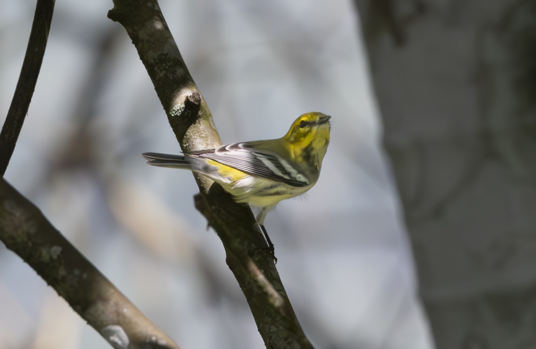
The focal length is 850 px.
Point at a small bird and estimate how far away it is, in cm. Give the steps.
Pixel: (261, 165)
Edge pixels: (149, 164), (324, 154)
Apparent size = sqrt((324 - 149)^2 + (164 - 154)^2) = 175 px
Real size: about 10.3 cm
Distance = focal length * real size / apparent size = 850 * 10.3 / 175 = 50.0 cm
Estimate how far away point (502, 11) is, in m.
0.352
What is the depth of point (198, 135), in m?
0.415
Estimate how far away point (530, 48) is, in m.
0.347
